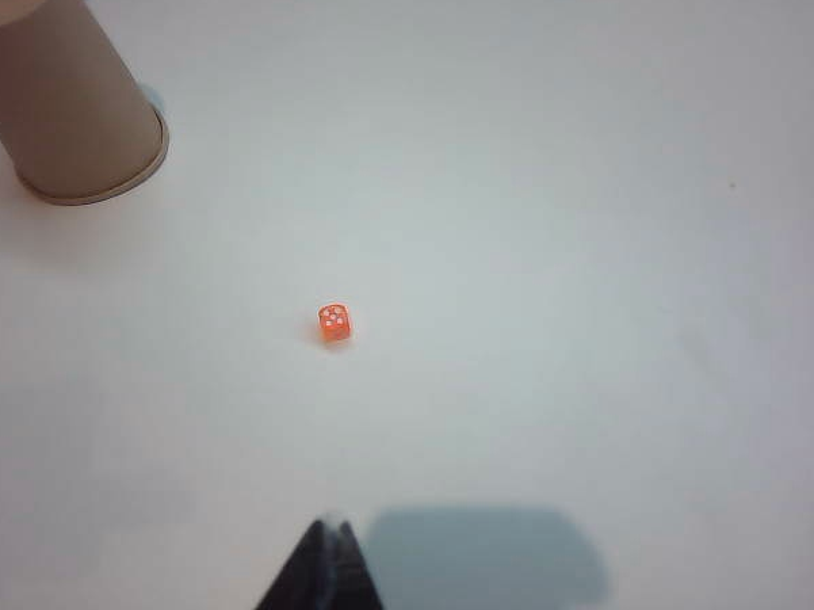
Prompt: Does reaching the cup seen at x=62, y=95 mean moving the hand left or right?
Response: Left

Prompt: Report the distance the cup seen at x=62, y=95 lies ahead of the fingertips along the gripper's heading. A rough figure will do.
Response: 8 in

